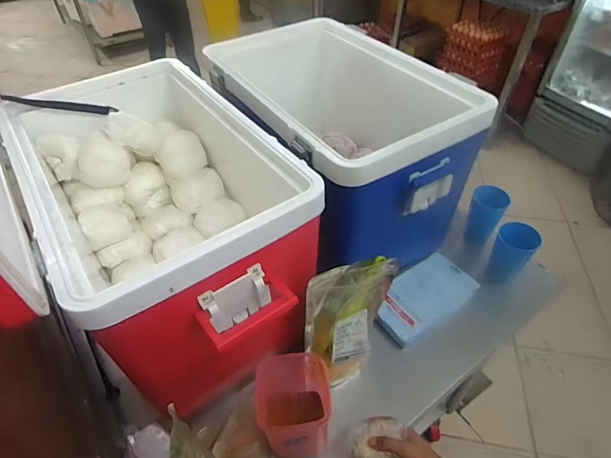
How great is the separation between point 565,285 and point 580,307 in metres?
0.167

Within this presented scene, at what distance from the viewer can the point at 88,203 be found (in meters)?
0.670

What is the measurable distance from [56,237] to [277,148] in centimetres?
28.9

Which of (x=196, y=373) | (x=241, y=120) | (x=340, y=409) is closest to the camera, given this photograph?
(x=196, y=373)

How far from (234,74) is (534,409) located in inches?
62.95

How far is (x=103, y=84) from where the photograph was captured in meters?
0.709

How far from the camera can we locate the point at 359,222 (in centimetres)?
60.7

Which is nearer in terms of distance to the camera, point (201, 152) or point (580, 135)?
point (201, 152)

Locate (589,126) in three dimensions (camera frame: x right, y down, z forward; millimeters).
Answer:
(1640, -590, 2271)

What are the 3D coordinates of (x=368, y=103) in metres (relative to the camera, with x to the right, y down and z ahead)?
(0.154, -0.306, 0.960)

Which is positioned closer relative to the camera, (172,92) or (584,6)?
(172,92)

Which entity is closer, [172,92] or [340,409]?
[340,409]

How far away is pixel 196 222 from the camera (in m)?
0.691

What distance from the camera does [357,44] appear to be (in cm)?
82.7

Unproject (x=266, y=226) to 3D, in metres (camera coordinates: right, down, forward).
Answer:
(-0.045, -0.003, 0.459)

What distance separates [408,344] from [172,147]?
54.7 centimetres

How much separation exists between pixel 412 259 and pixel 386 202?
239 mm

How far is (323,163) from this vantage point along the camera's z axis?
1.771 feet

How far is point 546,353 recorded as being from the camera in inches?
61.73

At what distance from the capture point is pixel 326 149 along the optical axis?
532mm

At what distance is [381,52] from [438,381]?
2.257 ft

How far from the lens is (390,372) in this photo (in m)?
0.858

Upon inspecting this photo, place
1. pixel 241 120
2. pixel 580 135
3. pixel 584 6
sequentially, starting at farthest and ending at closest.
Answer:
pixel 580 135
pixel 584 6
pixel 241 120
